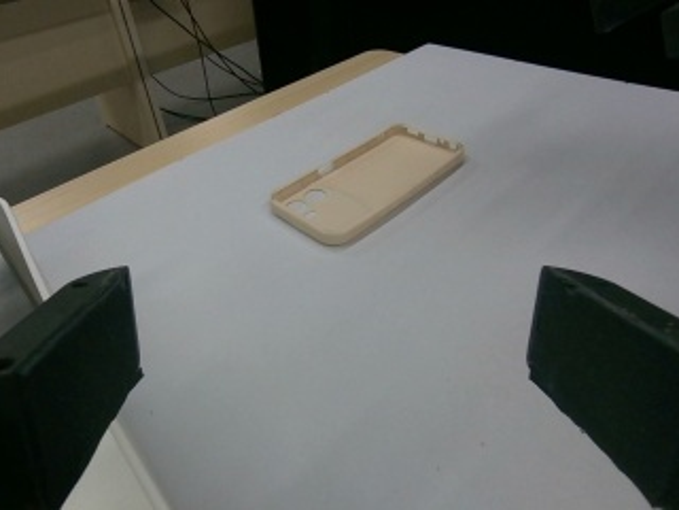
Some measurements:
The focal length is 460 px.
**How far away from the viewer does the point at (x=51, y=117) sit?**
2.179 m

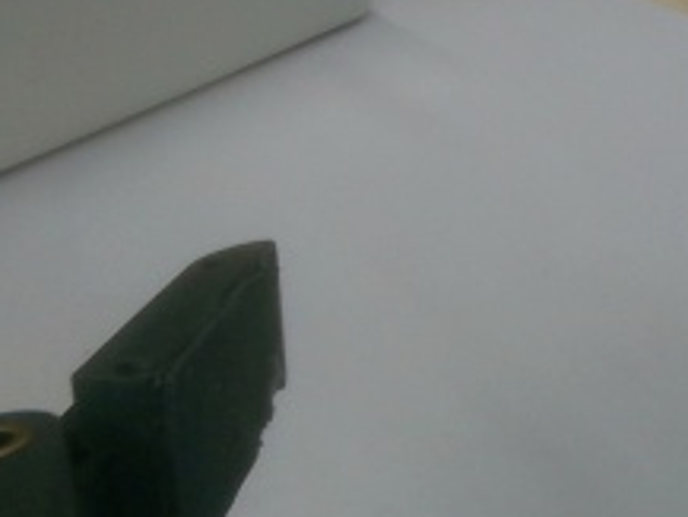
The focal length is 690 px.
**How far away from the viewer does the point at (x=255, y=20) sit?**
0.372 m

